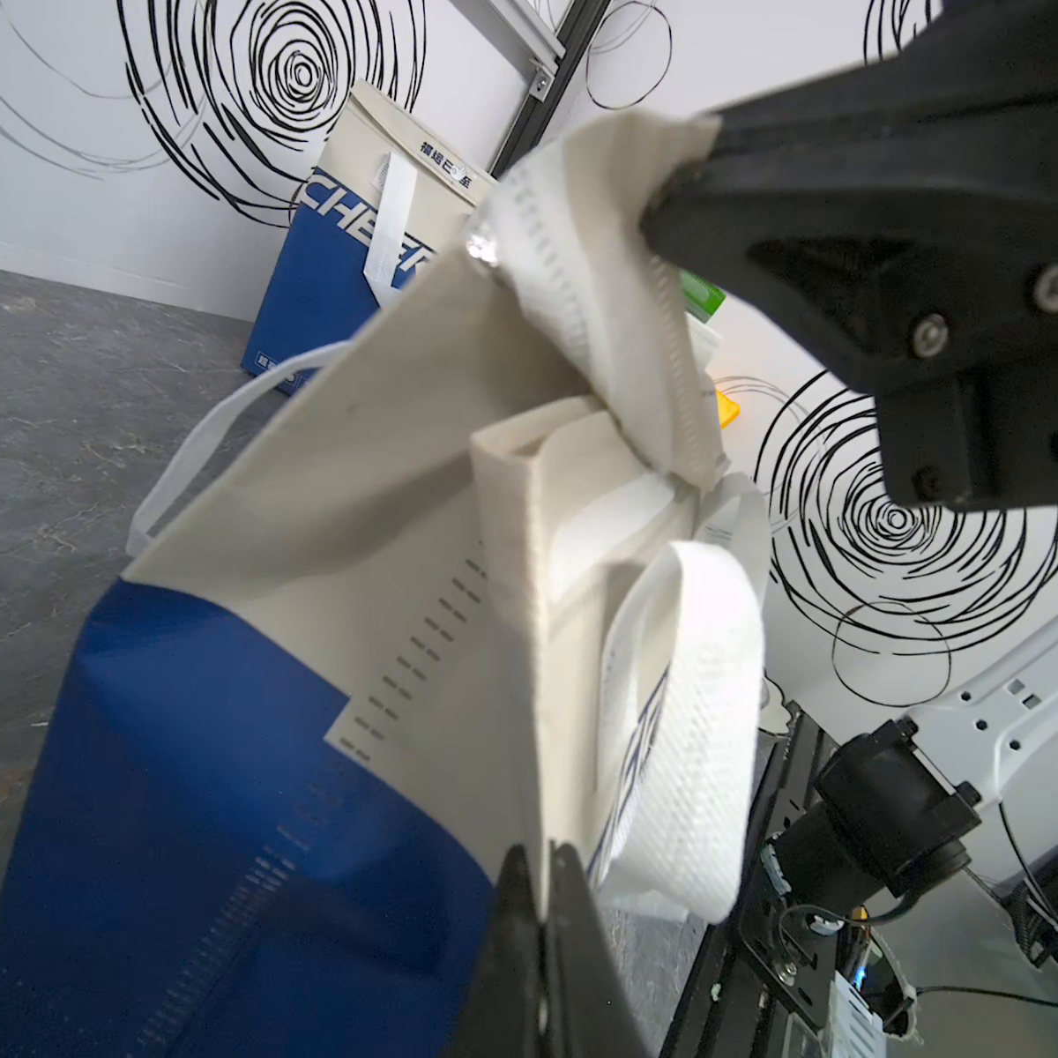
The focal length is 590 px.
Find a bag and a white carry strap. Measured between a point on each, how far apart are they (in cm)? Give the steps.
Bag: pixel (352, 258), depth ~ 53.4 cm
White carry strap: pixel (398, 170), depth ~ 52.3 cm
Difference across the image ~ 8.2 cm
Depth difference = 53.4 - 52.3 = 1.1 cm
Total distance = sqrt(difference across the image**2 + depth difference**2) = sqrt(8.2**2 + 1.1**2) = 8.3 cm
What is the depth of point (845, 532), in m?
0.700
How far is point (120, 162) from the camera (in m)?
0.540
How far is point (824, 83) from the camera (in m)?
0.077
